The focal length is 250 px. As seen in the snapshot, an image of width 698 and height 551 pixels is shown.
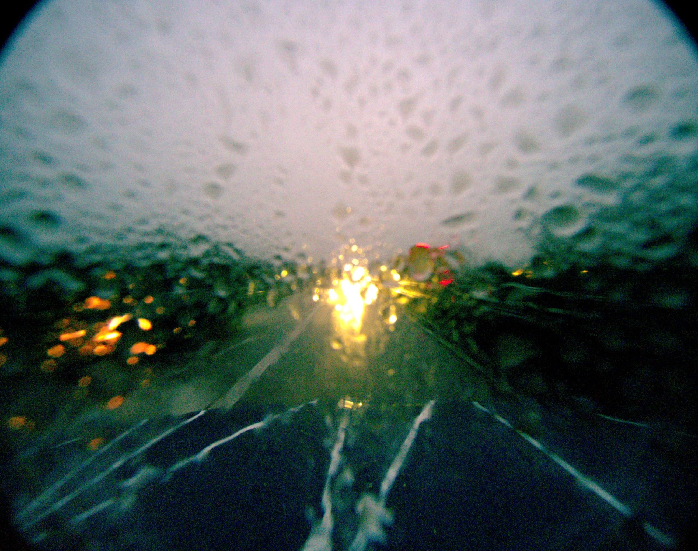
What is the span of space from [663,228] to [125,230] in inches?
1823

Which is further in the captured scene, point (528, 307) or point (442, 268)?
point (442, 268)

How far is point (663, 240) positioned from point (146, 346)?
40.3 metres

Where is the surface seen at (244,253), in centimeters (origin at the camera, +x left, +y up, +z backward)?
(2954, 689, -6825)

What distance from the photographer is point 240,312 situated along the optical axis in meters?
8.46

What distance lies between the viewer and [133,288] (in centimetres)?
1338

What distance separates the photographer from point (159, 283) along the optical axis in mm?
14038

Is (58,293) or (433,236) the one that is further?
(433,236)

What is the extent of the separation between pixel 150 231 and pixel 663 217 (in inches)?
3311

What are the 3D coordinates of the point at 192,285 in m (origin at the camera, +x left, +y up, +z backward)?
(10.25, -0.44, -15.86)

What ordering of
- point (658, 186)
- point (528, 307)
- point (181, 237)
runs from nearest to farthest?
1. point (528, 307)
2. point (658, 186)
3. point (181, 237)

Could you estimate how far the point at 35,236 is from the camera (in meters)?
13.3

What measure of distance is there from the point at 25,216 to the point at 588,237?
240ft

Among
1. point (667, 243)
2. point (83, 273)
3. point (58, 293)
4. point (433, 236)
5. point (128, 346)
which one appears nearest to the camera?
point (128, 346)

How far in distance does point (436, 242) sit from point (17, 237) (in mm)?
24288

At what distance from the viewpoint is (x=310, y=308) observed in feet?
42.2

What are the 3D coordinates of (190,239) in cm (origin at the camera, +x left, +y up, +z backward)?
(4320, 1050, -6616)

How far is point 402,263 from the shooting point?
92.0 ft

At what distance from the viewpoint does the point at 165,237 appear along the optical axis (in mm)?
62300

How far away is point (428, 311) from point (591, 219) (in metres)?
55.0

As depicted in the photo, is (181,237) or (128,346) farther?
(181,237)

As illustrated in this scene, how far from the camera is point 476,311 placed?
6.37 meters

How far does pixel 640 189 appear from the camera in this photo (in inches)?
968
